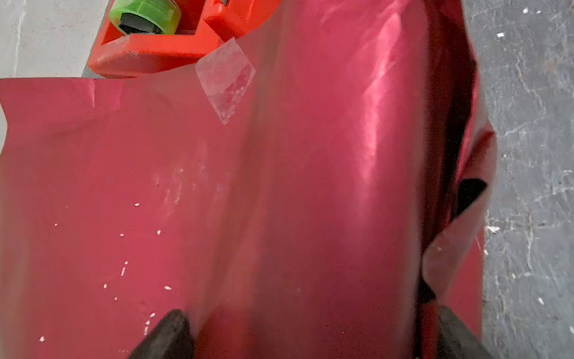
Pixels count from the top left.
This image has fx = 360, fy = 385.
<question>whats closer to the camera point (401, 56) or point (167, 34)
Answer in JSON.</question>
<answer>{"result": "point (401, 56)"}</answer>
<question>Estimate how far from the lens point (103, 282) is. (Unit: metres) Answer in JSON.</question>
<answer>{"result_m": 0.138}</answer>
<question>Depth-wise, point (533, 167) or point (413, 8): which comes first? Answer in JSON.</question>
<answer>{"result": "point (413, 8)"}</answer>
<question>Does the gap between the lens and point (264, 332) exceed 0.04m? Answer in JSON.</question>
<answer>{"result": true}</answer>
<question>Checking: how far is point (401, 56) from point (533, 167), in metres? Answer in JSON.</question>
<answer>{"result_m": 0.083}</answer>
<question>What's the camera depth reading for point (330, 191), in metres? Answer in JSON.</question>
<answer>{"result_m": 0.072}</answer>
